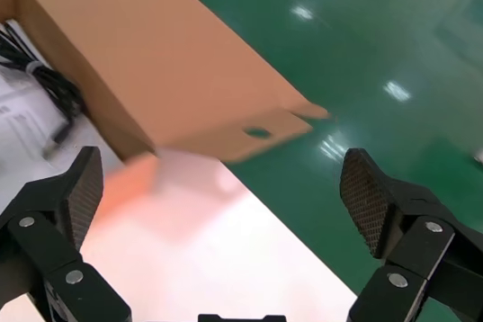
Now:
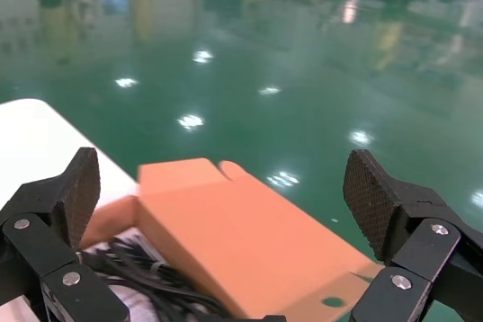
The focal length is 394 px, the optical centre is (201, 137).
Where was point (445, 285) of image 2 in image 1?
on the gripper
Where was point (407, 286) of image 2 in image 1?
on the gripper
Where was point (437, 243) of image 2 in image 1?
on the gripper
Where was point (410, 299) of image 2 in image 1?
on the gripper
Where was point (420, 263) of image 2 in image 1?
on the gripper
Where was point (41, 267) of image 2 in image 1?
on the gripper
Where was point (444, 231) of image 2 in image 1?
on the gripper
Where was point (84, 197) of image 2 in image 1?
on the gripper
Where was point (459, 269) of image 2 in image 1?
on the gripper
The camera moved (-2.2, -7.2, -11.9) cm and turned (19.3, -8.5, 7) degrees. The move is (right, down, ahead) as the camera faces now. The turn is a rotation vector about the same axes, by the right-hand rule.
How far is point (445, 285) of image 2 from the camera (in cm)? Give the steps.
In image 1: it moves with the camera, so can't triangulate
Depth ≈ 9.6 cm
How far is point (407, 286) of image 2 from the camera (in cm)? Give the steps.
In image 1: it moves with the camera, so can't triangulate
Depth ≈ 7.8 cm
